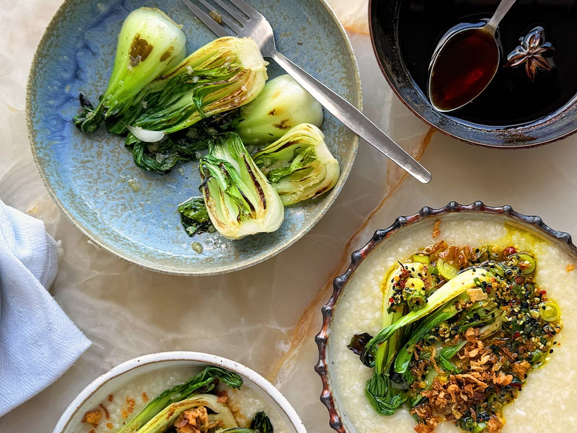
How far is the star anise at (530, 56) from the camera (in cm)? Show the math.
Endpoints: (533, 26), (533, 80)
Actual span ≈ 3.6 cm
Span in pixels = 80 - 26 = 54 px
Focal length ≈ 800 px
Depth = focal length × actual span / span in pixels = 800 × 3.6 / 54 = 53.3 cm
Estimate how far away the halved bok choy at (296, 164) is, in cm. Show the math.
Endpoints: (290, 128), (330, 189)
Actual span ≈ 4.7 cm
Span in pixels = √((330 - 290)² + (189 - 128)²) = 73 px
Depth = focal length × actual span / span in pixels = 800 × 4.7 / 73 = 51.5 cm
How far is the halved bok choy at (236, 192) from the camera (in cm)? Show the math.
Endpoints: (214, 141), (274, 231)
Actual span ≈ 6.8 cm
Span in pixels = √((274 - 214)² + (231 - 141)²) = 108 px
Depth = focal length × actual span / span in pixels = 800 × 6.8 / 108 = 50.4 cm
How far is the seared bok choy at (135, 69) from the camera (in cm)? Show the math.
Endpoints: (73, 120), (173, 21)
Actual span ≈ 9.0 cm
Span in pixels = √((173 - 73)² + (120 - 21)²) = 141 px
Depth = focal length × actual span / span in pixels = 800 × 9.0 / 141 = 51.1 cm
